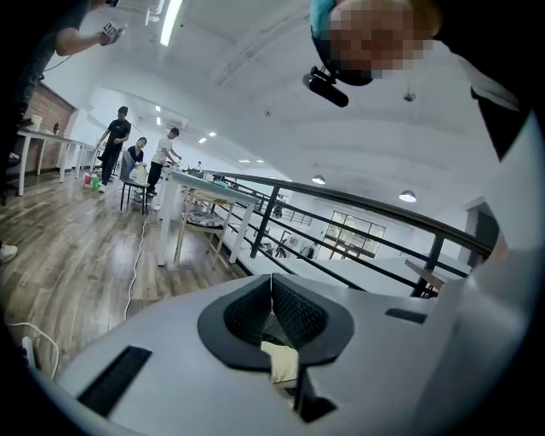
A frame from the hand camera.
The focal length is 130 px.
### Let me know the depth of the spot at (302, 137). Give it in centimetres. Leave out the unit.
429.2

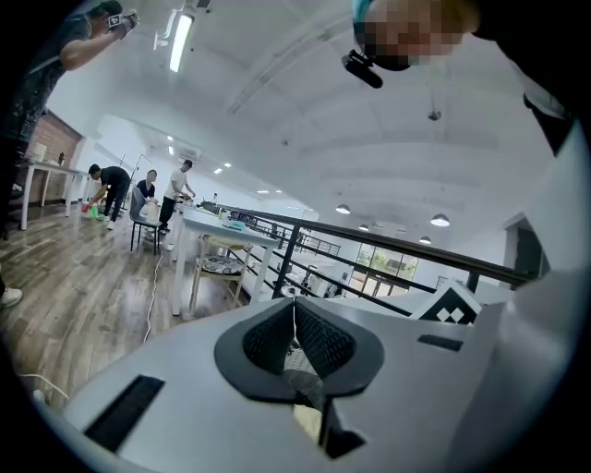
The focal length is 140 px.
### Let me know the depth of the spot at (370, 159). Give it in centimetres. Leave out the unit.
347.5

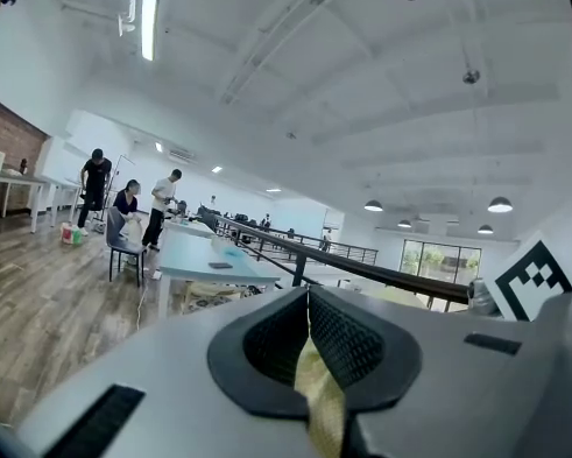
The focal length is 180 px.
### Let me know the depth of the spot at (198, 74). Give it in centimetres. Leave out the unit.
230.8

